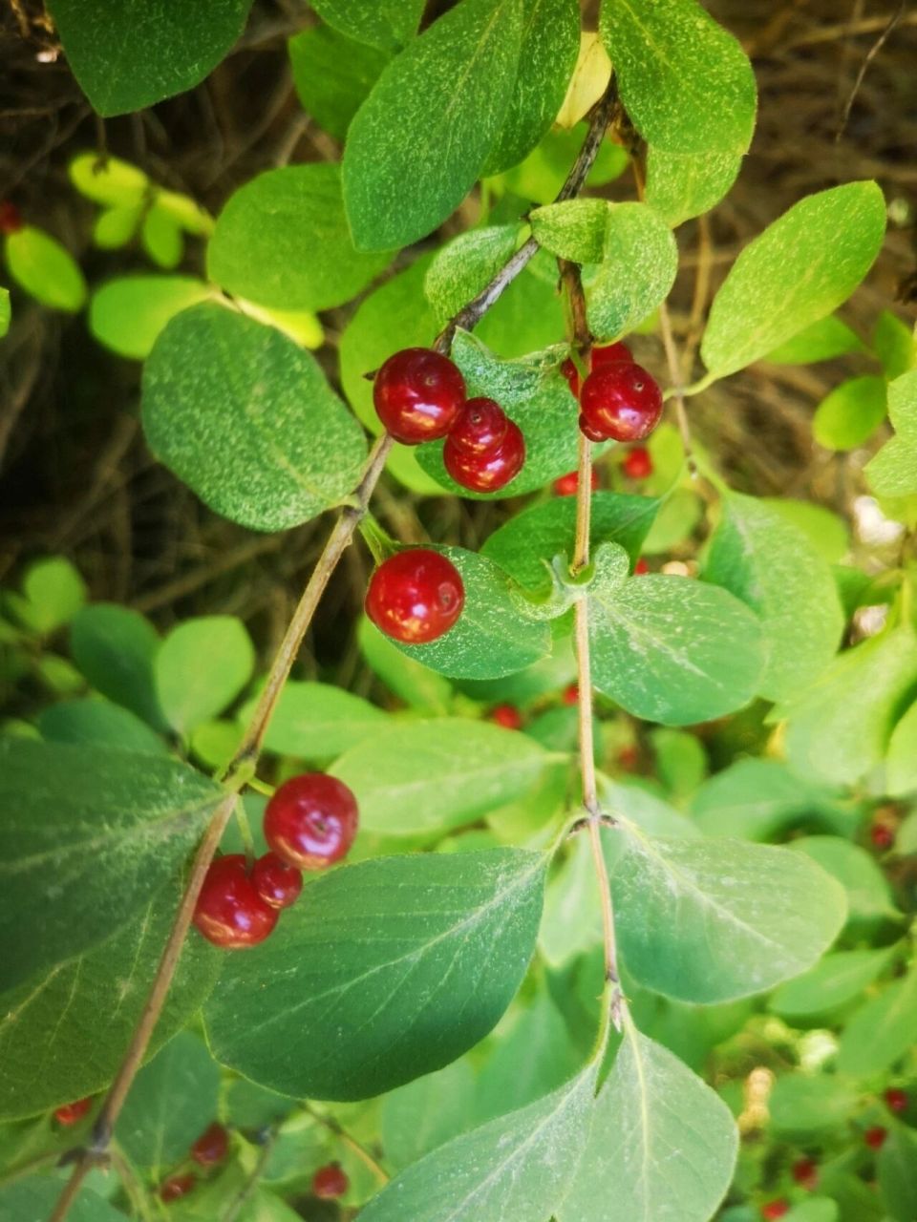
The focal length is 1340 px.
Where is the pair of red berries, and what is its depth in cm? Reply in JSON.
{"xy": [278, 874], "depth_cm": 10.4}
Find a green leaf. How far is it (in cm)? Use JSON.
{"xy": [382, 974], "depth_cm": 10.9}
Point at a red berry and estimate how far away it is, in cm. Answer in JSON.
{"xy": [415, 597], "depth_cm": 9.8}
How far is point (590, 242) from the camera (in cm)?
9.9
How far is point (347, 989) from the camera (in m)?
0.108
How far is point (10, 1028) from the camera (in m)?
0.102
